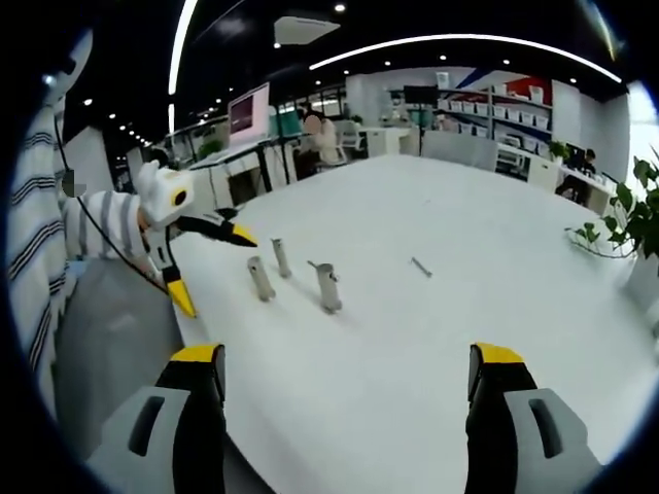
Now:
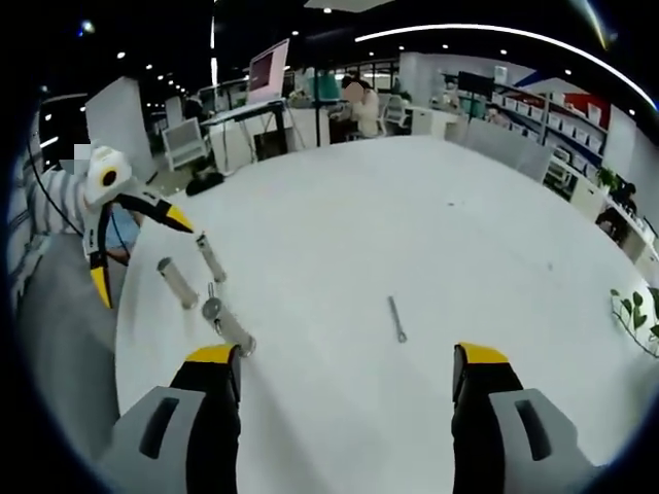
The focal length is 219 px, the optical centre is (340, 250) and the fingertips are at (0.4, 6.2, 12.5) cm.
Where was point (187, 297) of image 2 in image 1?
[267, 291]
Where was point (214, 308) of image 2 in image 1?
[325, 269]
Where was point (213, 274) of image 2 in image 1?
[281, 272]
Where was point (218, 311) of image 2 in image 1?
[330, 270]
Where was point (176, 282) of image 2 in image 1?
[261, 277]
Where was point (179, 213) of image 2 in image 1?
[244, 230]
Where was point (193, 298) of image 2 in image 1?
[270, 292]
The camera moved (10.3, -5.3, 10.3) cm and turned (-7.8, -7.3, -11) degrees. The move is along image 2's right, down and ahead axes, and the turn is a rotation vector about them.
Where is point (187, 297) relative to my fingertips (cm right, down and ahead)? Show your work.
Same point in image 1: (267, 291)
Lens distortion: too large to triangulate
Depth by eye ~ 19.6 cm
Right of the camera ~ -16.9 cm
Down from the camera ~ 5.2 cm
Offset = (right, down, depth) - fingertips = (-16.9, 5.2, 19.6) - (0.4, 6.2, 12.5) = (-17.3, -1.0, 7.1) cm
If I closed now, would that point be between the fingertips? no
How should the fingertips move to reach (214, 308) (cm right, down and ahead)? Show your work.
Same point in image 1: (325, 269)
Lens distortion: too large to triangulate
Depth by eye ~ 13.3 cm
Right of the camera ~ -8.9 cm
Down from the camera ~ 4.1 cm
Offset = (right, down, depth) - fingertips = (-8.9, 4.1, 13.3) - (0.4, 6.2, 12.5) = (-9.3, -2.1, 0.8) cm
If I closed now, would that point be between the fingertips? no
